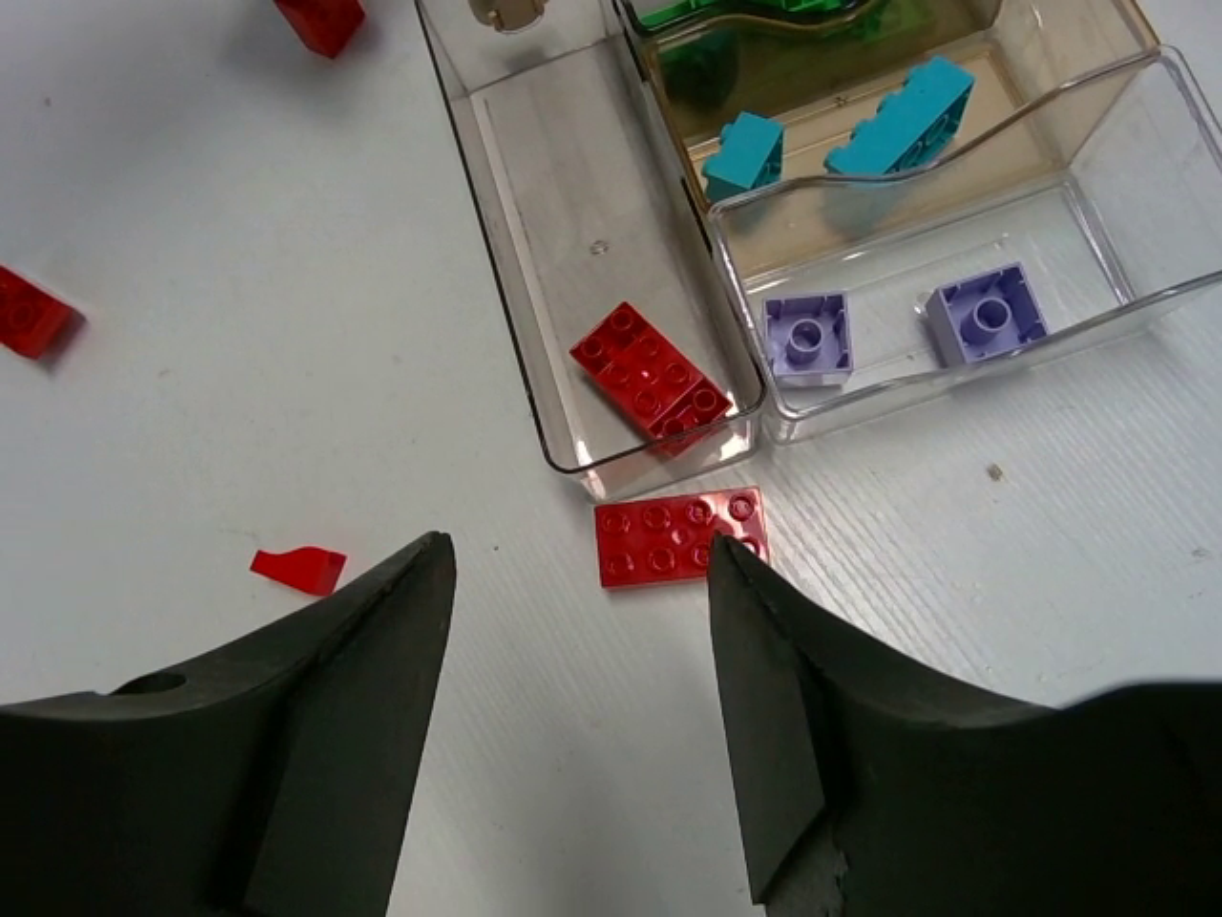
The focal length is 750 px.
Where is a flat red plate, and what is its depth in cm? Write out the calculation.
Position in the image: (676, 539)
Endpoints: (598, 548), (765, 529)
Span in the image = sqrt((765 - 598)^2 + (548 - 529)^2) = 168 px
Physical span: about 6.3 cm
Depth = focal length * physical span / span in the image = 750 * 6.3 / 168 = 28.1 cm
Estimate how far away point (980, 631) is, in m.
0.272
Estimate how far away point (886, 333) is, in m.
0.304
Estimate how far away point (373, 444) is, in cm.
33.3
